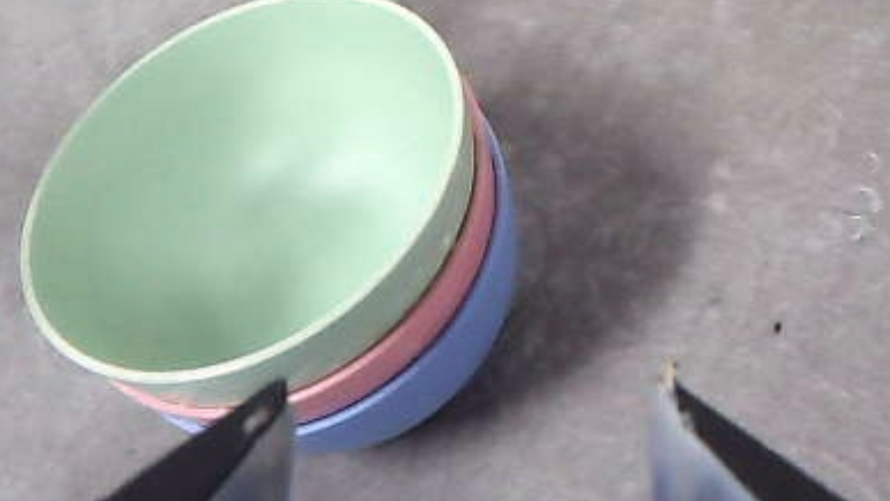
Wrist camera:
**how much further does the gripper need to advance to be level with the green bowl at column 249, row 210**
265 millimetres

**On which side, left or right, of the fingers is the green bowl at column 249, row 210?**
left

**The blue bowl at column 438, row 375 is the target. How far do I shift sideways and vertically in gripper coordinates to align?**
left: 11 millimetres, then down: 96 millimetres

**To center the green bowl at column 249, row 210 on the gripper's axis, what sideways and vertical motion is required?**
left: 88 millimetres, then down: 77 millimetres

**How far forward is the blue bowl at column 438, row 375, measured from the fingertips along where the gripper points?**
170 millimetres

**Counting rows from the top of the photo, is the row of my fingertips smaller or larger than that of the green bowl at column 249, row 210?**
larger

